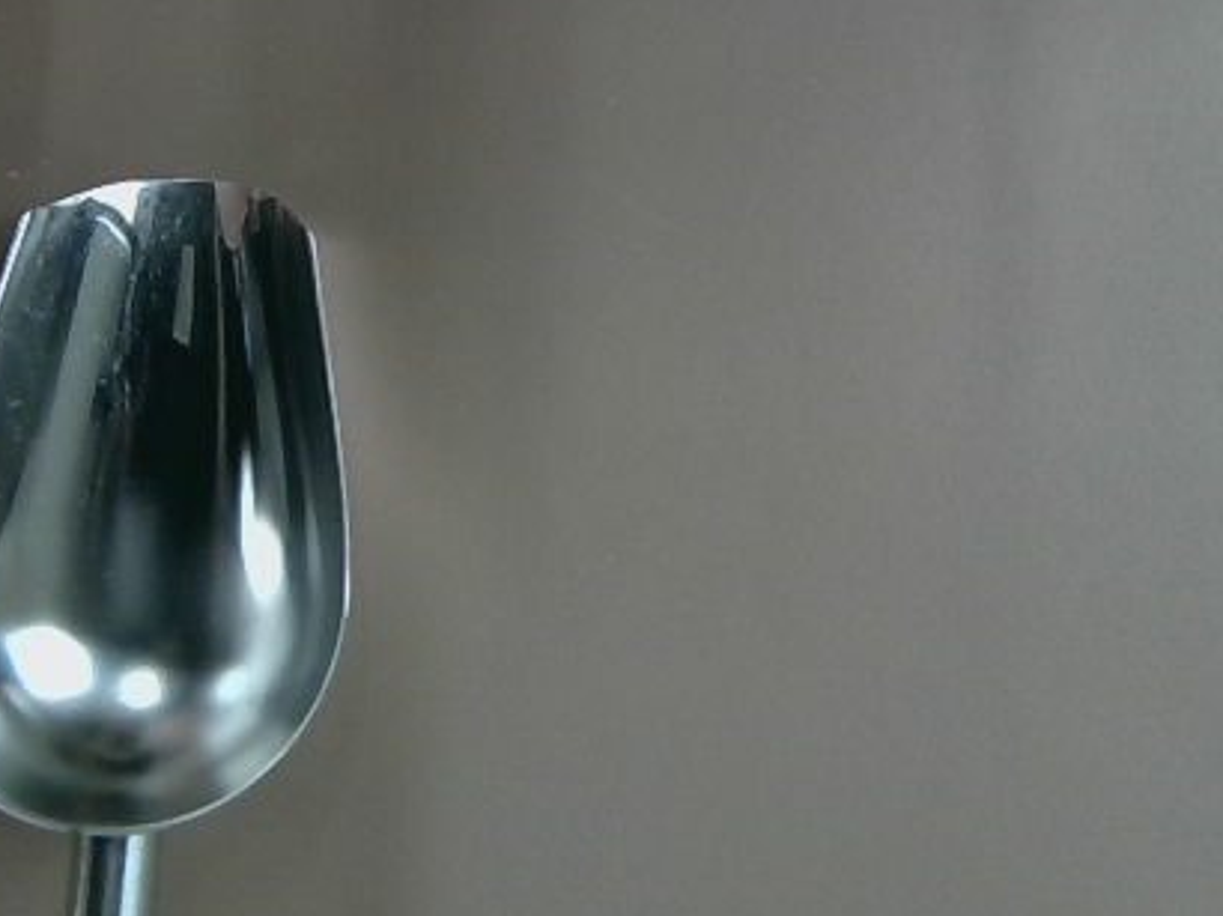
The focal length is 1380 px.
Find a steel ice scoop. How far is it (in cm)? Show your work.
Pixel: (135, 502)
Opposite edges: (57, 827), (249, 193)
Span in the image = sqrt((249 - 57)^2 + (827 - 193)^2) = 662 px
Real span ≈ 14.7 cm
Depth = focal length * real span / span in the image = 1380 * 14.7 / 662 = 30.6 cm
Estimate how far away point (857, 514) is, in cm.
34.6
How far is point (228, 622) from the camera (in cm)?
32.3
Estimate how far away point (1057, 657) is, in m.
0.346
